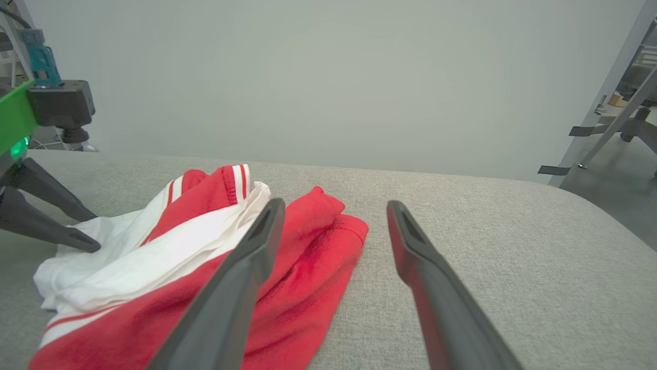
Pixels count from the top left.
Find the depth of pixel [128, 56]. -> About 52.8 cm.
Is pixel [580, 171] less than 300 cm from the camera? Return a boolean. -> true
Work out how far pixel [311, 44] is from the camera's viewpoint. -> About 47.6 cm from the camera.
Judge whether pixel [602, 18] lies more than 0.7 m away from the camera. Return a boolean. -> false
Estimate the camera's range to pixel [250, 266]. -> Approximately 7.9 cm.
